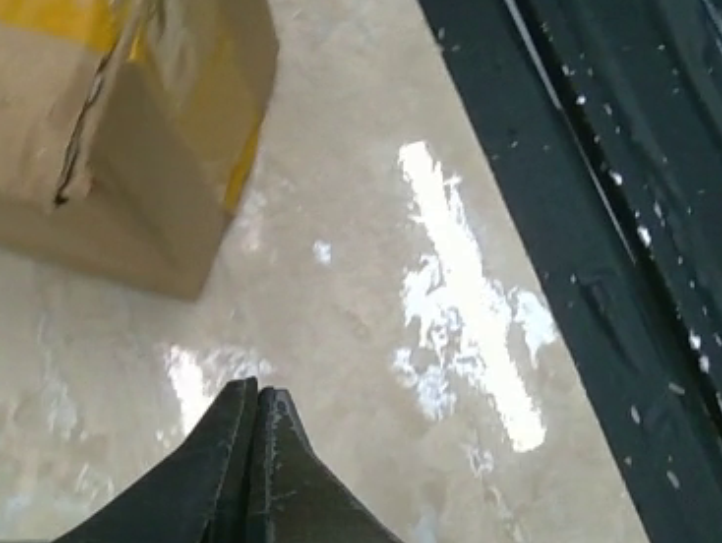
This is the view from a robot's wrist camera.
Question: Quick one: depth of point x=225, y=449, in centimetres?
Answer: 10.7 centimetres

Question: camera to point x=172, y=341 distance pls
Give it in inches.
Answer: 11.1 inches

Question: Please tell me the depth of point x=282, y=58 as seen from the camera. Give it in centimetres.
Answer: 31.0 centimetres

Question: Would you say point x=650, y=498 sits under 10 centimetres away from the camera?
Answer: No

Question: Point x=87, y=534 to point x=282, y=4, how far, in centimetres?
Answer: 27.5 centimetres

